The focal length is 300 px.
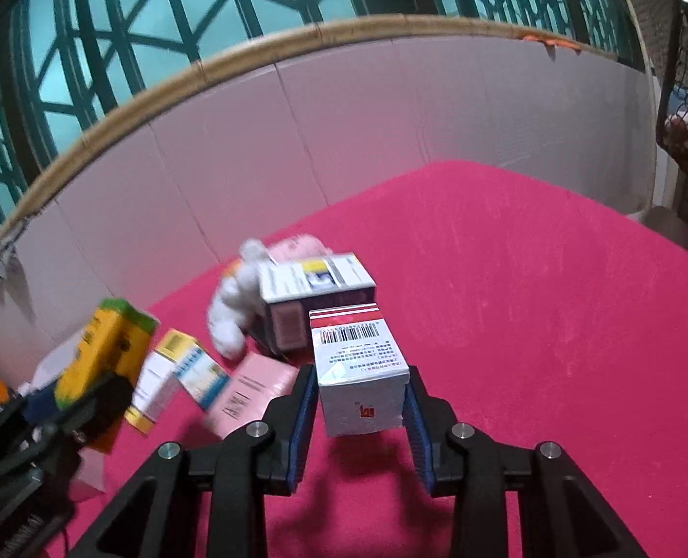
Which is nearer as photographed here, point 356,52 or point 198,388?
point 198,388

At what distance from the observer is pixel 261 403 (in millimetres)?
180

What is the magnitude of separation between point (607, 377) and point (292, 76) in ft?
1.620

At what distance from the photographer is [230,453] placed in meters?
0.065

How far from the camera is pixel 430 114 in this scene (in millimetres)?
461

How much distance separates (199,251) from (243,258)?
201 millimetres

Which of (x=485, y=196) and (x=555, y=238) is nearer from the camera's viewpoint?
(x=555, y=238)

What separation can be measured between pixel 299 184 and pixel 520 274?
1.111 feet

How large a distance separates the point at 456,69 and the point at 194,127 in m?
0.465

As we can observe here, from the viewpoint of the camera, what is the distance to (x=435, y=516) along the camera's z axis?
0.382ft

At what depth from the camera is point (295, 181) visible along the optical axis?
43.8 centimetres

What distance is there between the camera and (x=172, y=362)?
25.5cm

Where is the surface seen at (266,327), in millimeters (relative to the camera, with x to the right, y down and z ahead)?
(-55, 34, 205)

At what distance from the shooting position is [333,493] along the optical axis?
0.145m

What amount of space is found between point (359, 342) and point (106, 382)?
110 mm

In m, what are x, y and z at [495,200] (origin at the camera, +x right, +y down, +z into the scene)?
(0.193, -0.103, 0.339)

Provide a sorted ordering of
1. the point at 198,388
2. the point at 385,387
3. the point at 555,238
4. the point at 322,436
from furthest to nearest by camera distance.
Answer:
the point at 555,238 → the point at 198,388 → the point at 322,436 → the point at 385,387

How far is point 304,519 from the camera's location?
0.440ft

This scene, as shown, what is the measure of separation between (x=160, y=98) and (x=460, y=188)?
469mm

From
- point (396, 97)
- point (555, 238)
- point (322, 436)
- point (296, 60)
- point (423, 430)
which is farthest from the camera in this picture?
point (396, 97)

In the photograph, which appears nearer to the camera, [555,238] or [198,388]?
[198,388]

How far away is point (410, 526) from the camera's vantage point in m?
0.116

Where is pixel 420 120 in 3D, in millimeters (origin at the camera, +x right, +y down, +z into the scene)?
(130, -280, 459)
